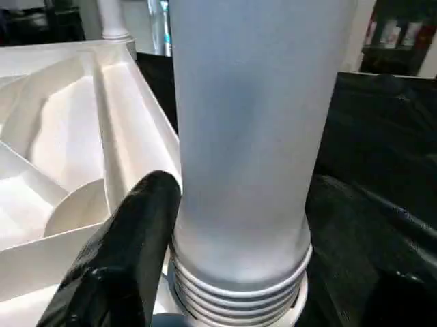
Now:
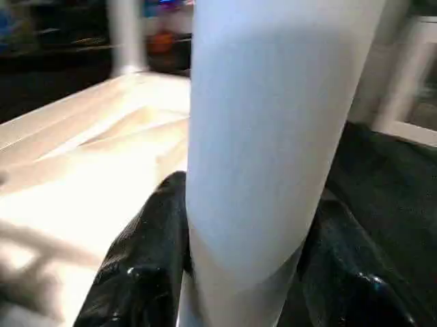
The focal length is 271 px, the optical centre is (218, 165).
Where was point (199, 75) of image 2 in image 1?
moved
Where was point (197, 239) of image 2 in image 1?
moved
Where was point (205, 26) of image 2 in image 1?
moved
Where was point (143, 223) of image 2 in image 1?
on the gripper
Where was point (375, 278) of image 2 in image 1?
on the gripper
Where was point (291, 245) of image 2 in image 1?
moved
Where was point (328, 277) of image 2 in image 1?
on the gripper
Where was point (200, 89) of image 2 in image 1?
moved
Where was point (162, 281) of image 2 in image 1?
on the gripper
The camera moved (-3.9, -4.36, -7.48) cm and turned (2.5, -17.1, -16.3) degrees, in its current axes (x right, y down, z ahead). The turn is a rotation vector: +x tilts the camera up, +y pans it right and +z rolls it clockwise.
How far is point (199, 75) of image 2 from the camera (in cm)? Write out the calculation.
In image 1: it moved, so can't triangulate
Depth by eye ≈ 6.6 cm
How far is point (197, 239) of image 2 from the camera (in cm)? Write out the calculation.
In image 1: it moved, so can't triangulate
Depth by eye ≈ 8.2 cm
